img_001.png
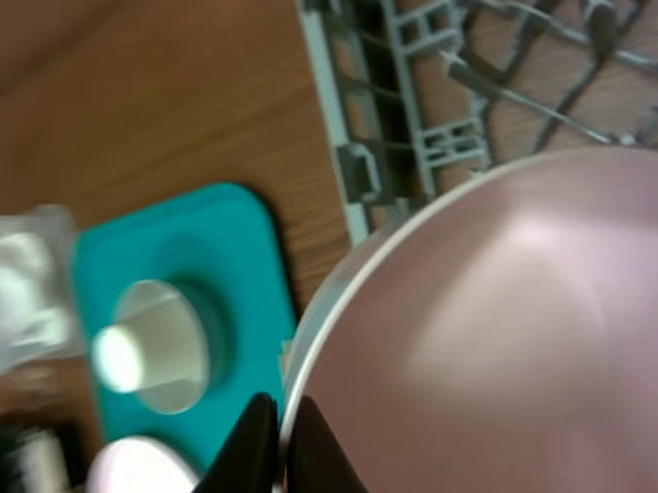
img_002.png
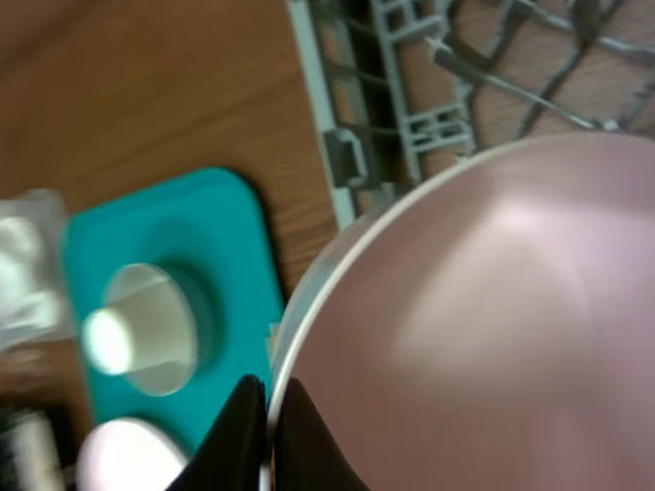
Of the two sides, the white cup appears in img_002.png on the left.
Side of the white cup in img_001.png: left.
